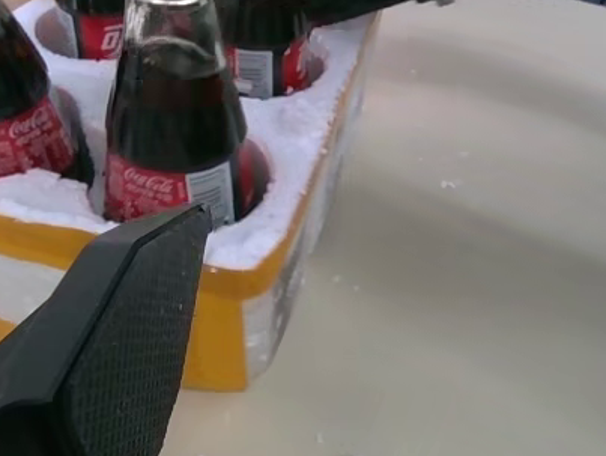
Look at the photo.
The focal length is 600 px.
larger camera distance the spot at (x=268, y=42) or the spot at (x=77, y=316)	The spot at (x=268, y=42).
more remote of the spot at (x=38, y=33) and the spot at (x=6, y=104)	The spot at (x=38, y=33).
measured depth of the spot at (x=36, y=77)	22 cm.
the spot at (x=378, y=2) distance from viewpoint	28 cm.
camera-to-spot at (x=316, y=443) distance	26 cm.
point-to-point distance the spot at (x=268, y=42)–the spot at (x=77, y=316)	22 cm.
